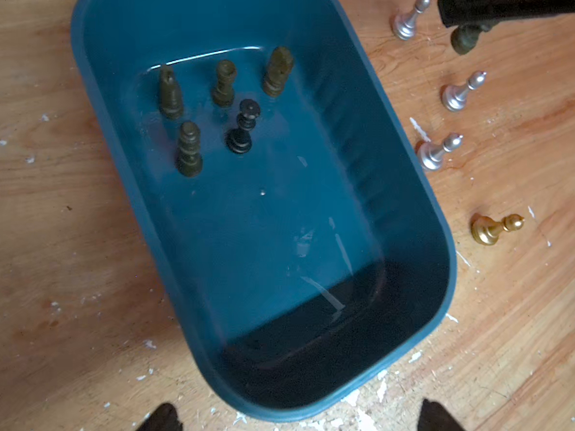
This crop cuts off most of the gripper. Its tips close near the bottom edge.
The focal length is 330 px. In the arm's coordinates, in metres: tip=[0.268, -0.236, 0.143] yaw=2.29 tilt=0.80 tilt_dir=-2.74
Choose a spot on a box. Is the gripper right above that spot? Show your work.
Box: pixel (278, 253)
Where the gripper would land: (235, 373)
Offset right in the image ≈ 0.027 m
Offset up in the image ≈ 0.075 m
Image right, in the arm's axes = (cos(yaw), sin(yaw)) = (cos(2.29), sin(2.29)) = (-0.659, 0.752)
Image up, in the arm's axes = (-sin(yaw), cos(yaw)) = (-0.752, -0.659)
Move = offset right · image right + offset up · image up = 0.027 · (-0.659, 0.752) + 0.075 · (-0.752, -0.659) = (-0.074, -0.029) m
Target = tip + move = (0.268, -0.236) + (-0.074, -0.029) = (0.194, -0.265) m
Length of the move = √((-0.074)² + (-0.029)²) = 0.079 m
Lined up (within 0.02 m)? 0.079 ≥ 0.02, so no
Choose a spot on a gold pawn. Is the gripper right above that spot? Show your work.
Gold pawn: pixel (494, 228)
Where the gripper would land: (235, 373)
Offset right in the image ≈ 0.216 m
Offset up in the image ≈ 0.105 m
Image right, in the arm's axes = (cos(yaw), sin(yaw)) = (cos(2.29), sin(2.29)) = (-0.659, 0.752)
Image up, in the arm's axes = (-sin(yaw), cos(yaw)) = (-0.752, -0.659)
Move = offset right · image right + offset up · image up = 0.216 · (-0.659, 0.752) + 0.105 · (-0.752, -0.659) = (-0.221, 0.093) m
Target = tip + move = (0.268, -0.236) + (-0.221, 0.093) = (0.047, -0.143) m
Length of the move = √((-0.221)² + 0.093²) = 0.240 m
Lined up (within 0.02 m)? 0.240 ≥ 0.02, so no
